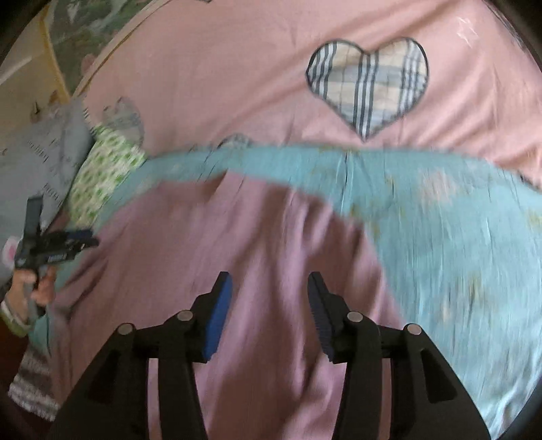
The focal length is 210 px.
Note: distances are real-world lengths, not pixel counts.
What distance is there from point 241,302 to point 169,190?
0.815ft

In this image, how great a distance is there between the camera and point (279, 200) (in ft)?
0.796

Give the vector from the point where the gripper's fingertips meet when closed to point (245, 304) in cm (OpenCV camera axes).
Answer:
(-2.2, 3.8, 5.3)

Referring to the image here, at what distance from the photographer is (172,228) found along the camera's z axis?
0.888 ft

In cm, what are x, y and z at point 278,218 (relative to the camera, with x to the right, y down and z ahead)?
(1.1, -0.5, 22.5)

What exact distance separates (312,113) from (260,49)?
0.135 meters

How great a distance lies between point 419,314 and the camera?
0.448ft

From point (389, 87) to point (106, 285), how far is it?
0.524 m

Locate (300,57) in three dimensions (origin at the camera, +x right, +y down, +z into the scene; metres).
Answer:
(0.046, -0.239, 0.227)

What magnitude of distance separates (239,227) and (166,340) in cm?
18.4

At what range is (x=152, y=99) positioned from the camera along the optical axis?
33.7 centimetres

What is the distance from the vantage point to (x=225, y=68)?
26.3 cm

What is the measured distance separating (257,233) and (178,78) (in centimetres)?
32.2

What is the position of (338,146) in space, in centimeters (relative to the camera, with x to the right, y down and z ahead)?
(9.8, -10.8, 26.7)

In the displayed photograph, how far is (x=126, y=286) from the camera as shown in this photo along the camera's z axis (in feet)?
0.765

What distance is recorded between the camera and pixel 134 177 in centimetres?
42.8

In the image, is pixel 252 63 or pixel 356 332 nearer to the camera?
pixel 356 332

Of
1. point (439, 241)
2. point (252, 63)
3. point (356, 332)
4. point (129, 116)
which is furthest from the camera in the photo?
point (129, 116)

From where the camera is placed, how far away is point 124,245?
293 millimetres

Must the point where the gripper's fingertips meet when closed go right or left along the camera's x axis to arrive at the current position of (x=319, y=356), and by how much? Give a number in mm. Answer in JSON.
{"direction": "right", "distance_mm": 43}

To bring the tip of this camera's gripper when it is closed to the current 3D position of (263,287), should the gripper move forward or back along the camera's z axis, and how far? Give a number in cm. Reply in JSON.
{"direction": "forward", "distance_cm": 6.1}

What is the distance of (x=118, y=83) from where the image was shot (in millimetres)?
313

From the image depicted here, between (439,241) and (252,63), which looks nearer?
(439,241)

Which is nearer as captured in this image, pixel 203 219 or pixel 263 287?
pixel 263 287

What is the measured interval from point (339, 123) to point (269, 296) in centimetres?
27.5

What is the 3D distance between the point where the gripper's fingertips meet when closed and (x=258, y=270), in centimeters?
7.2

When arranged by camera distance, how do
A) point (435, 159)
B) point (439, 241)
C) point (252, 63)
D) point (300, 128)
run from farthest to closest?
1. point (300, 128)
2. point (252, 63)
3. point (435, 159)
4. point (439, 241)
